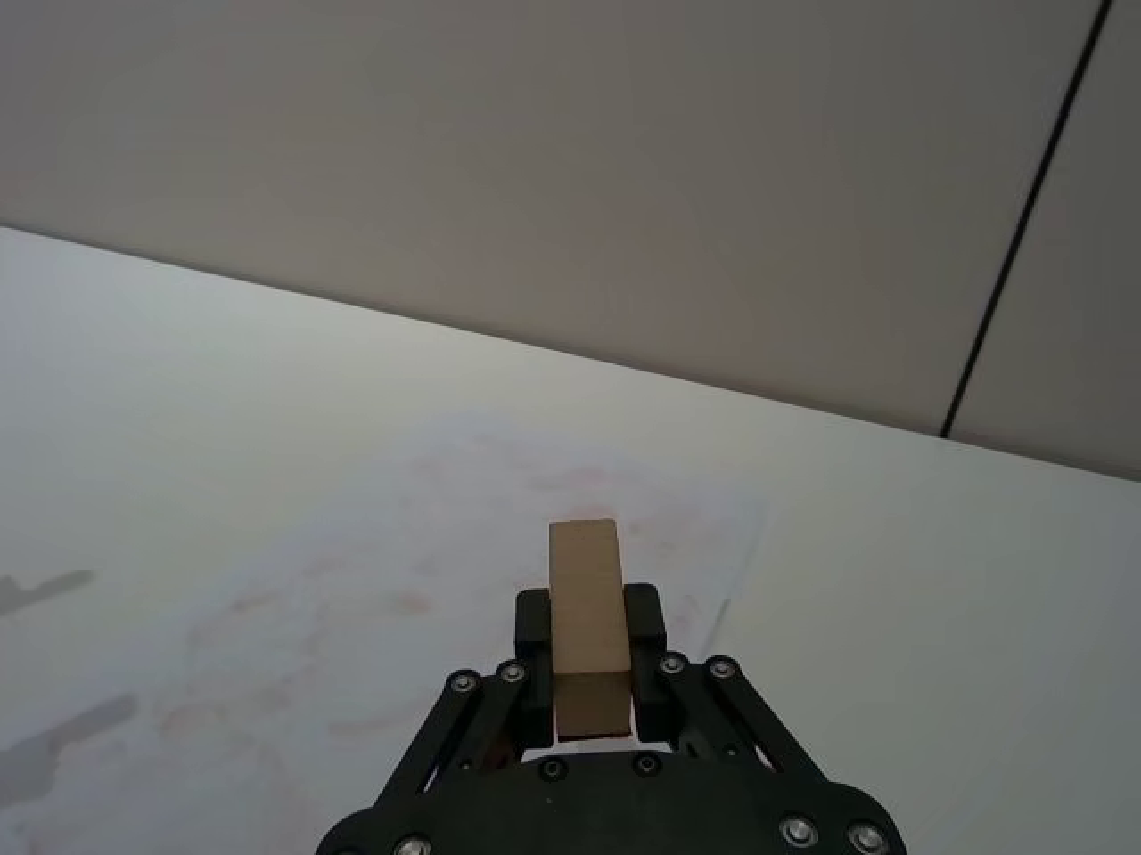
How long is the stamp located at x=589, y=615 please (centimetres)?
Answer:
5.2 cm.
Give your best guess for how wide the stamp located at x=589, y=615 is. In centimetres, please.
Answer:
1.8 cm.
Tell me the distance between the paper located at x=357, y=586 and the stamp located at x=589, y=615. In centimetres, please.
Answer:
17.5 cm.
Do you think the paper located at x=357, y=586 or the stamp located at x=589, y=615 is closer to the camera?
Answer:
The stamp.
